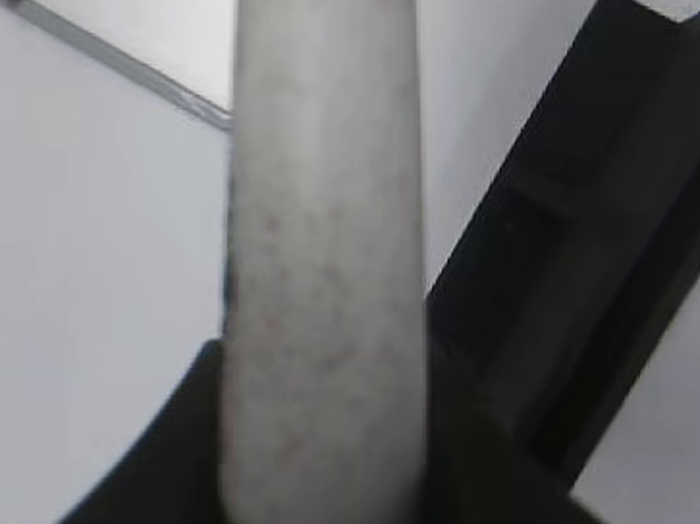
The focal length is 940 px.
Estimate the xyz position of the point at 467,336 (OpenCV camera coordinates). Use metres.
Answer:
(0.044, 0.028, 0.355)

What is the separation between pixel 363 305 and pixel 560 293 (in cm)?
20.6

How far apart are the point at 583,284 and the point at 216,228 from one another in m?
0.16

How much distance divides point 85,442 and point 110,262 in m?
0.07

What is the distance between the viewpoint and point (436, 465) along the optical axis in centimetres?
8.9

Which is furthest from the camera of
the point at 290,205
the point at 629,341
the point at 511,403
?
the point at 511,403

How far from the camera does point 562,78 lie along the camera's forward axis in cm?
35.0

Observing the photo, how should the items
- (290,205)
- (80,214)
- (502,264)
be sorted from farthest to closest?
1. (80,214)
2. (502,264)
3. (290,205)

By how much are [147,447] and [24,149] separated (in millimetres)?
314

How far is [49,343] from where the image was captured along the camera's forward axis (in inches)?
15.18

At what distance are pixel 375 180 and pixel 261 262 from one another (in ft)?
0.04

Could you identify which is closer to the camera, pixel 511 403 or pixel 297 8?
pixel 297 8

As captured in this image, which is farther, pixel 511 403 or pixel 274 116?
pixel 511 403

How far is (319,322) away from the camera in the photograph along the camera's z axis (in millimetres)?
84

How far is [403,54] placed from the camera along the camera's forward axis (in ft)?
0.29

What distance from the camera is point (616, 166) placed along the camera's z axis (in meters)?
0.31

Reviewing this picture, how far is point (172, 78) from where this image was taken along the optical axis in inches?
14.28

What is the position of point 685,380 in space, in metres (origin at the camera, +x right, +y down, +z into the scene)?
(0.126, 0.044, 0.362)

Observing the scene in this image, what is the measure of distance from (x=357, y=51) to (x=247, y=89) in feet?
0.04

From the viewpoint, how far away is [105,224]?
0.38 metres

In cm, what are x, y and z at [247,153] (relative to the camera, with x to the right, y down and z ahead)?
(-0.9, -1.0, 8.7)

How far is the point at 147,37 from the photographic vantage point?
0.36m
